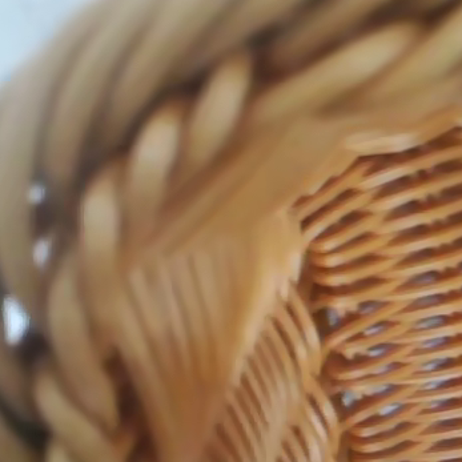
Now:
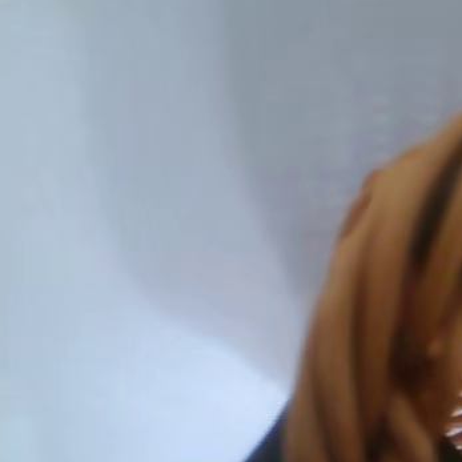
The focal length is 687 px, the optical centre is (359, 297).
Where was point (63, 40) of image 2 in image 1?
out of view
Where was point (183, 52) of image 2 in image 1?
out of view
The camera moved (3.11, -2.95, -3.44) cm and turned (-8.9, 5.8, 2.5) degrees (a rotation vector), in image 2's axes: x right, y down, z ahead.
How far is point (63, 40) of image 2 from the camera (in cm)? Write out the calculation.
Match in image 1: out of view, so can't triangulate
Depth by eye ≈ 15.3 cm
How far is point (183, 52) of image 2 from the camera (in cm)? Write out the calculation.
Match in image 1: out of view, so can't triangulate
Depth by eye ≈ 16.2 cm
